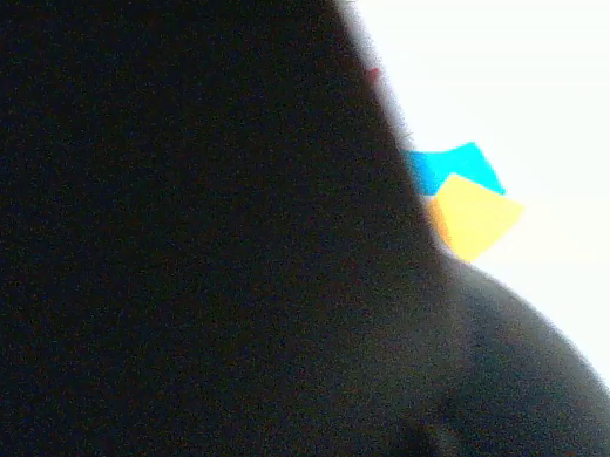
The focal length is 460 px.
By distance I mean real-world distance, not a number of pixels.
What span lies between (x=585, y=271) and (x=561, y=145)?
90mm

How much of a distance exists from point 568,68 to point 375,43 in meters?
0.151

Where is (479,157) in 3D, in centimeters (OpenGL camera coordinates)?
(12.0, 4.9, -31.6)

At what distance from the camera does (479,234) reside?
289 mm

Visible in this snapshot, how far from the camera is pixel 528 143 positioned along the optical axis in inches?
12.23

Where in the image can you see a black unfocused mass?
(143, 254)

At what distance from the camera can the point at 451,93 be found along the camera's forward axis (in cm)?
34.9

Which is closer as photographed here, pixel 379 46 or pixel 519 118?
pixel 519 118

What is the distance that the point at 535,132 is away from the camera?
1.027 feet

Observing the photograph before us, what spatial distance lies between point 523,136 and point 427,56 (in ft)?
0.354

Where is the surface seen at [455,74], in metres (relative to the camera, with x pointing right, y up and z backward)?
(0.117, 0.119, -0.356)

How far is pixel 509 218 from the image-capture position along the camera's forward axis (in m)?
0.289

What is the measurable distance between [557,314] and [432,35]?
9.69 inches

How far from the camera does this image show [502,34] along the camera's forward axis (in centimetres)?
36.2

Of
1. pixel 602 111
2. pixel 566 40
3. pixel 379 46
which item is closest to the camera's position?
pixel 602 111

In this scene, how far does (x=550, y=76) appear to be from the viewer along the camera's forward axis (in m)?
0.331

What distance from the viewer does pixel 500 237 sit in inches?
11.25
